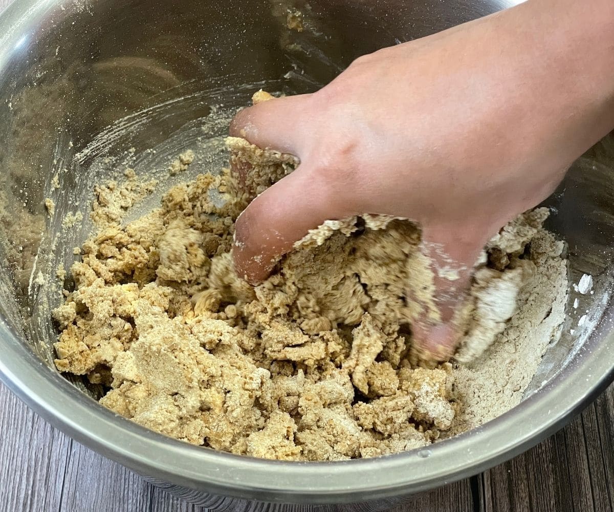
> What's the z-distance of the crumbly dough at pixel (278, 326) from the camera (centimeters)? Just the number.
37.6
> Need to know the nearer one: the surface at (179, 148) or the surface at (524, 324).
surface at (524, 324)
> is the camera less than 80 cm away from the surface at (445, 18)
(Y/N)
Y.
